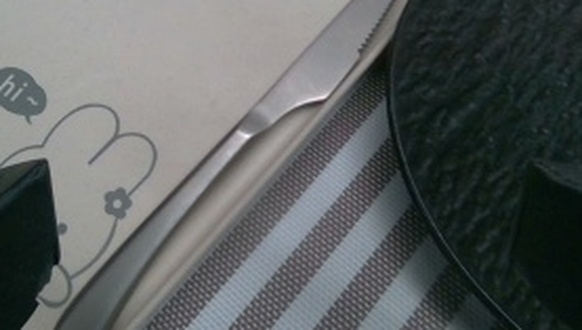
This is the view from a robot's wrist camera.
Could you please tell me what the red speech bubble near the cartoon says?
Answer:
The bubble is grey, and it says "hi~".
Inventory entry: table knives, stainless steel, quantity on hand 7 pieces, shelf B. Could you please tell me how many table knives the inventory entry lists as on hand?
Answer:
The inventory entry lists 7 pieces on hand.
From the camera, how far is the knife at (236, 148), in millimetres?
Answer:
184 millimetres
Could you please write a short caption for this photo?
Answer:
A table setting seen from a gripper's camera, with cutlery resting between a cartoon drawing and dark round tableware.
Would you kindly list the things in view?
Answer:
There is a metal knife, a round black plate, a striped mat, a pale surface with a cartoon drawing, and dark gripper fingers at the edges.
